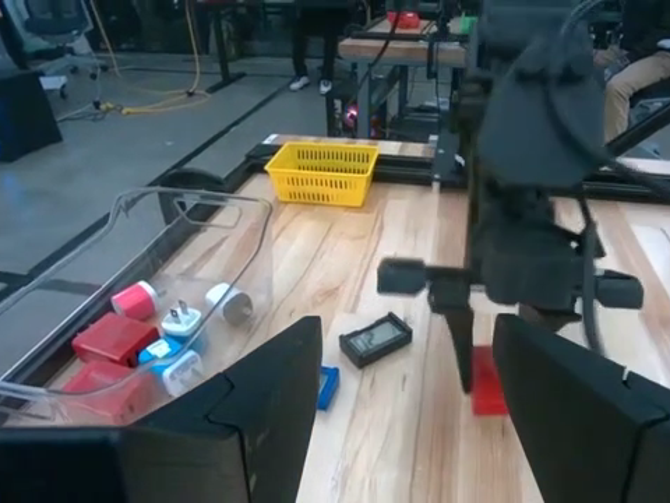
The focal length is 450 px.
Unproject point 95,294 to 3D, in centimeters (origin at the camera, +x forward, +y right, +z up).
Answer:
(47.5, -24.1, -4.3)

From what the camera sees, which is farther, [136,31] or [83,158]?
[136,31]

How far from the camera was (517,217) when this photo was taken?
0.29m

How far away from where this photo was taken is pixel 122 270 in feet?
1.65

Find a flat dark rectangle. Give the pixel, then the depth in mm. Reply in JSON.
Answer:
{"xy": [377, 338], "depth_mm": 432}

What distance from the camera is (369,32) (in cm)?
200.6

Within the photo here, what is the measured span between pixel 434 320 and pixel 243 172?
0.45 meters

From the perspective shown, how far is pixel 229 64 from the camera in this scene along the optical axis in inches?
204.03

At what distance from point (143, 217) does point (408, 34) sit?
1.72 m

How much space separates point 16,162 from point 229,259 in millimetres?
3458

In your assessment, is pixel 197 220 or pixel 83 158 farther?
pixel 83 158

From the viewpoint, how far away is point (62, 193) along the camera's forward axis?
284.0 cm

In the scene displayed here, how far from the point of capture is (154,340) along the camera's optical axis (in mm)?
421

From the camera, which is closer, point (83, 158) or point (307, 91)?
point (83, 158)

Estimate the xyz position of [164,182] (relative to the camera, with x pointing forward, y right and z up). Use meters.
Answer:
(0.689, -0.251, 0.102)

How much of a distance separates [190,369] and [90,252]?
184 mm

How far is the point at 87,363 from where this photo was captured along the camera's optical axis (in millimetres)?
420

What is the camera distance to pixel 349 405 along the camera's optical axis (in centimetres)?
37.5
